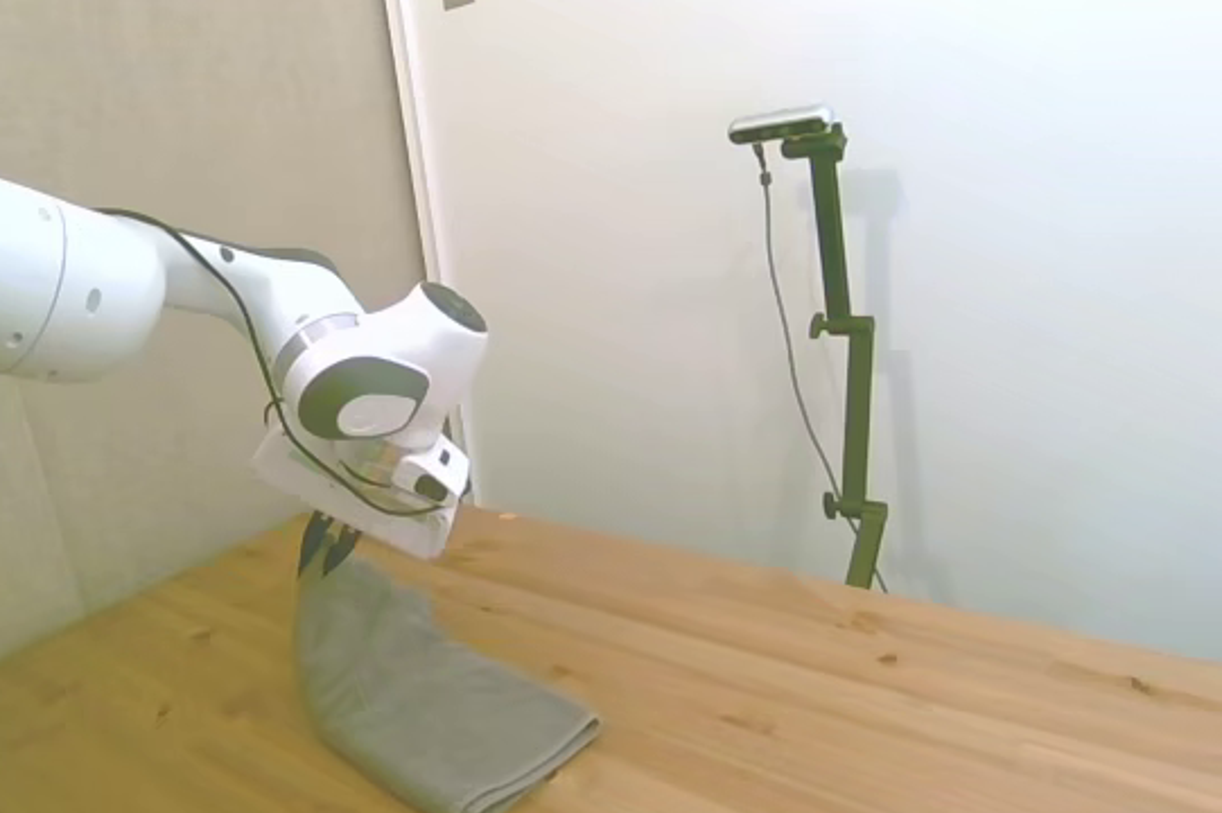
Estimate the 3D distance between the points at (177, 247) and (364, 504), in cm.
30.9
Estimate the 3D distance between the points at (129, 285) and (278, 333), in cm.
18.7
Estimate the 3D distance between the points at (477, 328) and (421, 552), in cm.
24.5
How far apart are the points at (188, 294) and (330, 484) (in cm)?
23.8
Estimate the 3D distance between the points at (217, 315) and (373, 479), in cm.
19.8
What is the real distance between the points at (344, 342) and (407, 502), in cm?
21.2
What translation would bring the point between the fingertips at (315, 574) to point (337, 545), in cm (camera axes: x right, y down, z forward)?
3.0, -3.6, -3.5
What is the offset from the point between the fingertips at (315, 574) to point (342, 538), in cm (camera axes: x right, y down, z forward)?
3.5, -4.4, -4.0
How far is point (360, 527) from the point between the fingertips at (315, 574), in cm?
9.2
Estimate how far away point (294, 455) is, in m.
0.826
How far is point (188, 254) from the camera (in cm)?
65.5
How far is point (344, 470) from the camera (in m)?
0.827
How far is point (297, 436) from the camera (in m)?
0.813
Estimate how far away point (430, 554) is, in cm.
85.3
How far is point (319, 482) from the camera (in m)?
0.833
